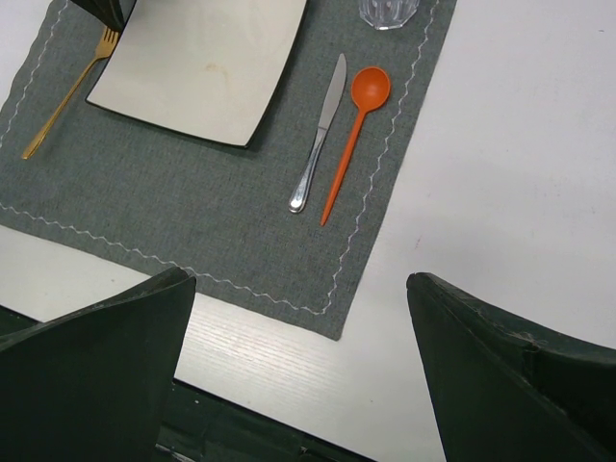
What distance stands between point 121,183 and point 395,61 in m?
0.337

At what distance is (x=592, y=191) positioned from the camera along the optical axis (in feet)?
1.186

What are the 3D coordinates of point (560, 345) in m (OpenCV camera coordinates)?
(0.051, 0.023, 0.075)

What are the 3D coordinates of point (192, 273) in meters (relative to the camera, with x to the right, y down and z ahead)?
(-0.121, 0.049, 0.404)

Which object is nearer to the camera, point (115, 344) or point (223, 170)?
point (115, 344)

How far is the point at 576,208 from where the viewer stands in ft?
1.185

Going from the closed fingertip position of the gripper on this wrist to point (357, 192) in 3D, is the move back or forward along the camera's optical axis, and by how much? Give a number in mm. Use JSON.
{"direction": "forward", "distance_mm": 243}

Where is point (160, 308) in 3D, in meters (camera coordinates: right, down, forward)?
(-0.044, 0.025, 0.115)

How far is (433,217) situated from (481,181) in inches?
2.38

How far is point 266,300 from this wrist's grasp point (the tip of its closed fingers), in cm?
24.9

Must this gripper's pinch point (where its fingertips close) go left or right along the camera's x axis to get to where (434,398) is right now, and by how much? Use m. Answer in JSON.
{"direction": "right", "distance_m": 0.044}

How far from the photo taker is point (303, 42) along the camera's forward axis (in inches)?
16.90

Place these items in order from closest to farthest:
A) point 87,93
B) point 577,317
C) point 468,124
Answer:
point 577,317 → point 468,124 → point 87,93

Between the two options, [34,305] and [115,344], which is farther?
[34,305]

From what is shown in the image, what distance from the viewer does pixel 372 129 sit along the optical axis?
40.1 centimetres

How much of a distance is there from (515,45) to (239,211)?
0.342 m

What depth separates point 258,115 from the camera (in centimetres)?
40.6

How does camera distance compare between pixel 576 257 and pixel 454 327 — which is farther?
pixel 576 257

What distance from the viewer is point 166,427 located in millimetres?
383

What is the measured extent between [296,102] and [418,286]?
32.7 cm

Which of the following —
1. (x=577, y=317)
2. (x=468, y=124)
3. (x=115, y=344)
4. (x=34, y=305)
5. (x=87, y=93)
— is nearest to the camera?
(x=115, y=344)

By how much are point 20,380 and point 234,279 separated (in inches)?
13.39

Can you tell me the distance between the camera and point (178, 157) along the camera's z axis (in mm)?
428

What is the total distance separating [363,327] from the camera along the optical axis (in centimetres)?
37.2

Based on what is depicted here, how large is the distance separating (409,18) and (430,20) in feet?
0.076

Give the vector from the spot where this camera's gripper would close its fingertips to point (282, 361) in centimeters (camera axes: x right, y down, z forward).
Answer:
(-2.1, 11.5, 22.8)

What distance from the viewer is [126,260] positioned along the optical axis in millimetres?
418
